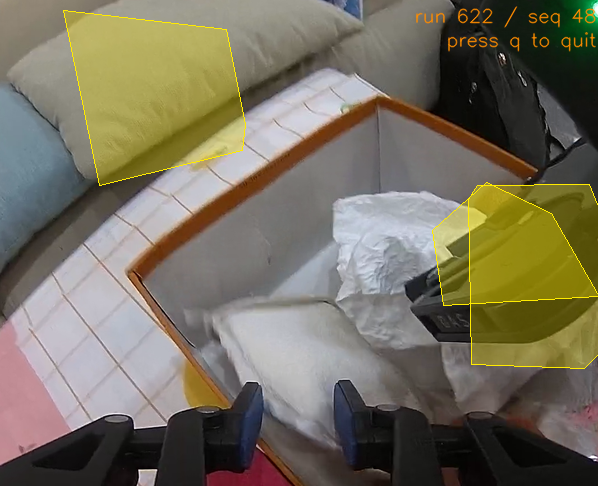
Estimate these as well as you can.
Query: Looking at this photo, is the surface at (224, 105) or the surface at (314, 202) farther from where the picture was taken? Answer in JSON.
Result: {"result": "surface at (224, 105)"}
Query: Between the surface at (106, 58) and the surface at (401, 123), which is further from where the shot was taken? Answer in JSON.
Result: {"result": "surface at (106, 58)"}
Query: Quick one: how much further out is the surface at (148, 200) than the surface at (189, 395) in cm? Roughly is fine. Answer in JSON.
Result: {"result_cm": 14}
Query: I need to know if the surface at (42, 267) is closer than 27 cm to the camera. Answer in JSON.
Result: {"result": false}
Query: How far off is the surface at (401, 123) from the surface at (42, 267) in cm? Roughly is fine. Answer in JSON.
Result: {"result_cm": 42}
